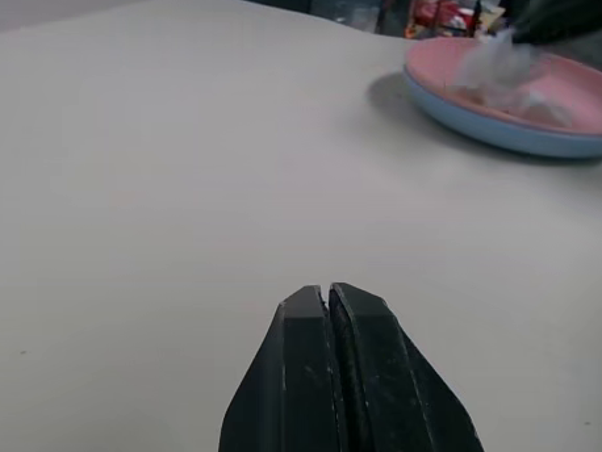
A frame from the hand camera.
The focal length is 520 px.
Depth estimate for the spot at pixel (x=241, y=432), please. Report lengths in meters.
I'd estimate 0.062 m.
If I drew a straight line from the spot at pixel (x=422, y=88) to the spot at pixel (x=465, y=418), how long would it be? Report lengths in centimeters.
About 35.6 cm, straight-line.
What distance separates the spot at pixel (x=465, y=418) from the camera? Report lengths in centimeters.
It's 6.5 cm away.
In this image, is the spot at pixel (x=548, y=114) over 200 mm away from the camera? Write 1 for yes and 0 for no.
1
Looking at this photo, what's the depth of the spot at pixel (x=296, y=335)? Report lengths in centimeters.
The depth is 7.5 cm.
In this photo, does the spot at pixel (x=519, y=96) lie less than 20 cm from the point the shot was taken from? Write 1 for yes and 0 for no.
0
